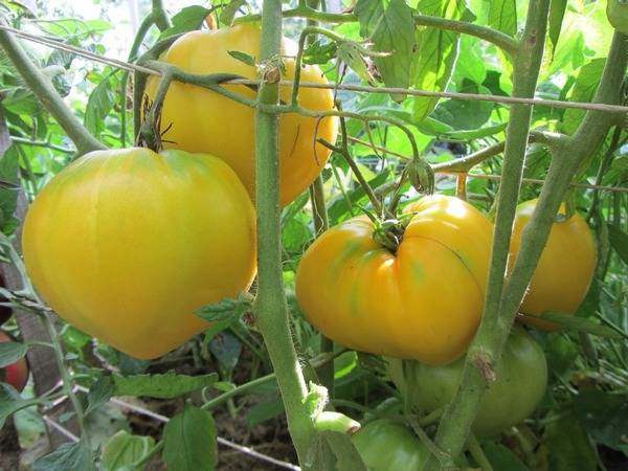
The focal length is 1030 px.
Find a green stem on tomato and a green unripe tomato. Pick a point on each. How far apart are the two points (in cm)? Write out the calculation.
Green stem on tomato: at (418, 22), depth ≈ 49.4 cm
Green unripe tomato: at (498, 396), depth ≈ 55.1 cm
Difference across the image ≈ 19.4 cm
Depth difference = 55.1 − 49.4 = 5.7 cm
Total distance = √(difference across the image² + depth difference²) = √(19.4² + 5.7²) = 20.2 cm
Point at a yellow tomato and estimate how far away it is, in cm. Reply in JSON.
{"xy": [139, 245], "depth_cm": 43.6}
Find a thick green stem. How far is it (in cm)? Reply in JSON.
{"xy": [565, 175], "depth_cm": 48.6}
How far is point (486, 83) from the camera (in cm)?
73.7
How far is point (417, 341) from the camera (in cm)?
51.4
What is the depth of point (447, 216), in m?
0.538
